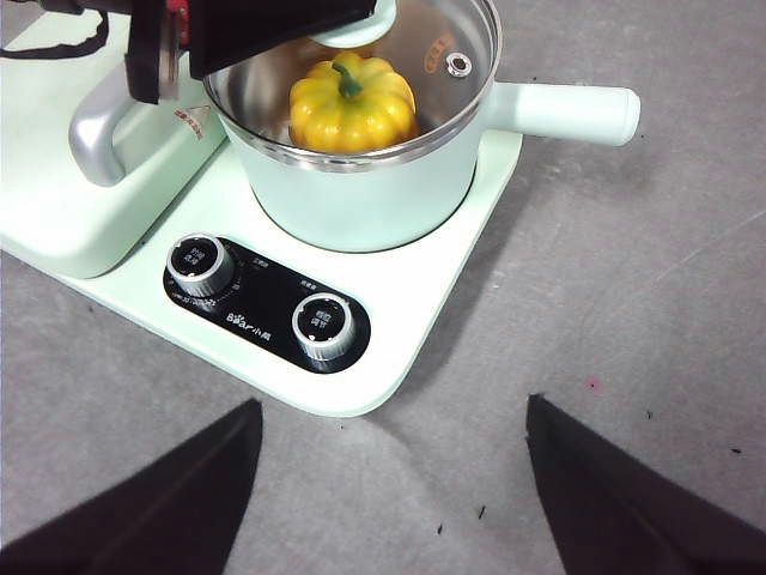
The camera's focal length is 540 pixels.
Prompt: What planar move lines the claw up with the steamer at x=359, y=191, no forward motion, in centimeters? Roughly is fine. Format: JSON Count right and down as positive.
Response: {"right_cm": -2, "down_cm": -2}

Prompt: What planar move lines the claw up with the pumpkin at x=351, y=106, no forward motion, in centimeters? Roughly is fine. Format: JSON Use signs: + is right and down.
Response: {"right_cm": -3, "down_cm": -6}

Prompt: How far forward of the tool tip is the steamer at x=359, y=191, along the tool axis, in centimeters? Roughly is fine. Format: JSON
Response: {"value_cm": 17}

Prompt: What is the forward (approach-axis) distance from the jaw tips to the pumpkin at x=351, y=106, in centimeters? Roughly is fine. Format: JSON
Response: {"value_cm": 23}

